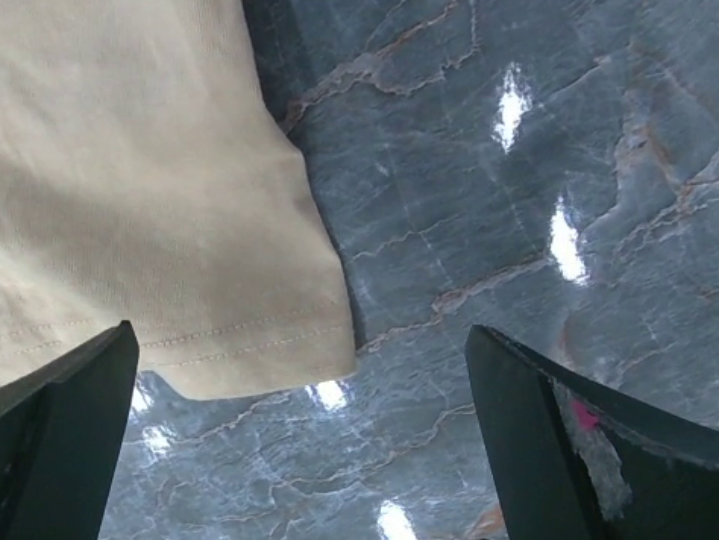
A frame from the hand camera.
1. Quick one: depth of the surface at (246, 425)?
[a] 0.203 m
[b] 0.406 m
a
2. Does the surface at (478, 340) lie farther from the camera than the surface at (299, 466)?
[a] Yes
[b] No
b
3. From the camera's point of view, which is nearer: the surface at (181, 417) or the surface at (513, 58)?
[a] the surface at (181, 417)
[b] the surface at (513, 58)
b
